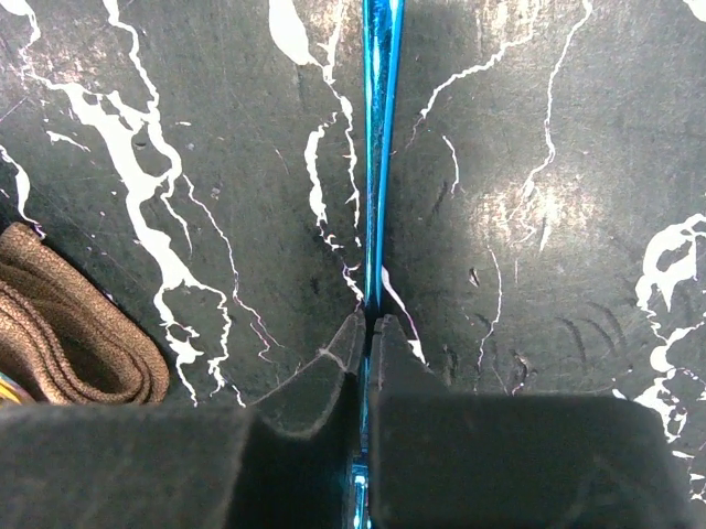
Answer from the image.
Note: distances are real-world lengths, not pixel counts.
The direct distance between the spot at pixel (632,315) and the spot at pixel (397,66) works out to 101 mm.
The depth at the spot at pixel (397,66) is 121 mm.
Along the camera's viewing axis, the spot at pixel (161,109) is 134 mm out.
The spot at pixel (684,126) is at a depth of 117 mm.
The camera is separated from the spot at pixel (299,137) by 132 mm.
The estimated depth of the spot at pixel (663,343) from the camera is 142 mm.
